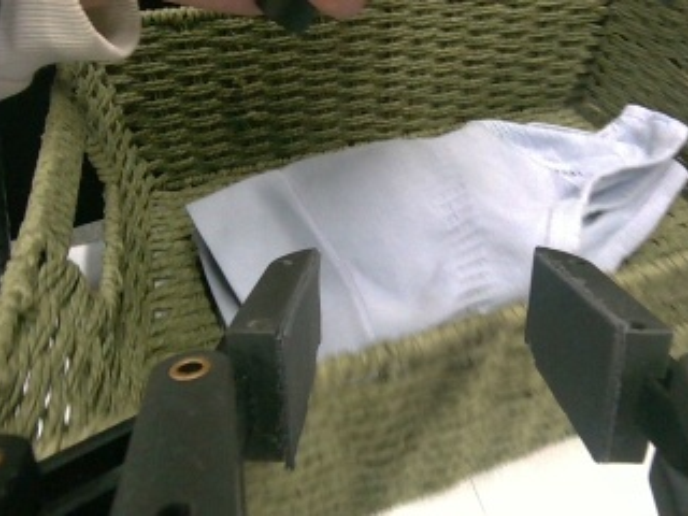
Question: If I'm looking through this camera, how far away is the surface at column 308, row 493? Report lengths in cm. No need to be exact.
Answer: 15 cm.

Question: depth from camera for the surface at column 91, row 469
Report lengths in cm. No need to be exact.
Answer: 7 cm.

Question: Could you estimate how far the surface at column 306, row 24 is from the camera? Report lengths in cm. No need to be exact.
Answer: 19 cm.

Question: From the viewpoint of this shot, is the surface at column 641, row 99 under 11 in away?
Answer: No.

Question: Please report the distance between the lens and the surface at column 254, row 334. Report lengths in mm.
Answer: 72 mm.

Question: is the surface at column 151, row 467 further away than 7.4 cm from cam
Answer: No.

